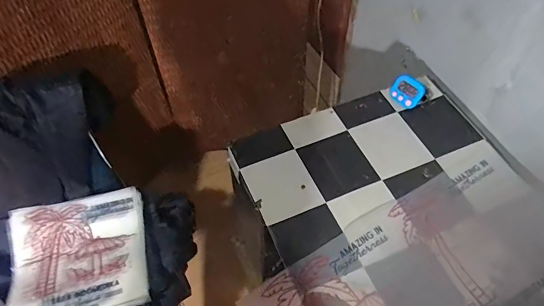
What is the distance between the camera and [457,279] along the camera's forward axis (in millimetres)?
711

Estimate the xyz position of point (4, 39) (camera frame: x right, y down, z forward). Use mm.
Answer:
(-602, -254, 906)

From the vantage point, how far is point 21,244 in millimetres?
1004

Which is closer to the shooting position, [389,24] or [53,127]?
[53,127]

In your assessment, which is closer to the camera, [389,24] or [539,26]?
[539,26]

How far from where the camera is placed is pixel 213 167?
1.77 m

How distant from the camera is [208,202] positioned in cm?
179.8

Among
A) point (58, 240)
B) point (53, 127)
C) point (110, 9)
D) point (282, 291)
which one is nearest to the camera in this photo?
point (282, 291)

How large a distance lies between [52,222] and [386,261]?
0.83 m

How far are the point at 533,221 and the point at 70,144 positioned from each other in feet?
3.34

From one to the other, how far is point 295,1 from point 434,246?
87.5cm

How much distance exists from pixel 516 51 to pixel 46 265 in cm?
117.9

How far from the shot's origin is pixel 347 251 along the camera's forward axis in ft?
2.42

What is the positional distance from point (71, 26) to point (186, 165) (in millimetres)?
841

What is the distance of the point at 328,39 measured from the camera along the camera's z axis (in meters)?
1.72

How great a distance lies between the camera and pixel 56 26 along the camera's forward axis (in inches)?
40.84

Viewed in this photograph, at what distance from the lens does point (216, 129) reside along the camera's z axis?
5.613 ft

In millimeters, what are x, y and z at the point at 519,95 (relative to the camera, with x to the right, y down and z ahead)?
(513, -118, 868)

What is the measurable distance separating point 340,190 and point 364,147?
0.12m

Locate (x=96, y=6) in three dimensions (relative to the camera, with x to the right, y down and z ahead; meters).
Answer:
(-0.484, -0.402, 1.120)

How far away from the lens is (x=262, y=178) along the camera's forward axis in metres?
0.82

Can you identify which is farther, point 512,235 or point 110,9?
point 110,9

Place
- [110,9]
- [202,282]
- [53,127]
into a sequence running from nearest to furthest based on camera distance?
1. [53,127]
2. [110,9]
3. [202,282]
